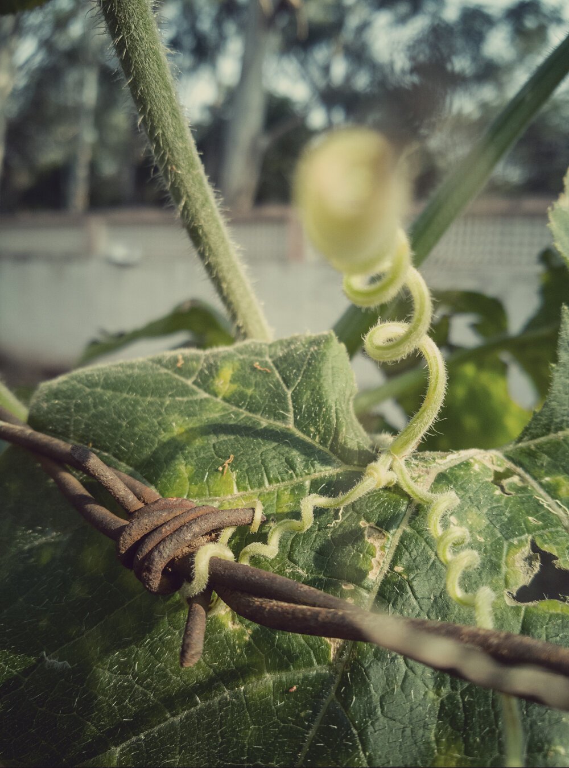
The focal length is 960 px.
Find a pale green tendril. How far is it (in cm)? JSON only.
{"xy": [397, 450], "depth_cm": 14.2}
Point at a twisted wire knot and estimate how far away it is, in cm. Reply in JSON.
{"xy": [172, 539], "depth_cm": 12.7}
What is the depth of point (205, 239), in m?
0.17
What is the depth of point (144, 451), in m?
0.15
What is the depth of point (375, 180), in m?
0.11
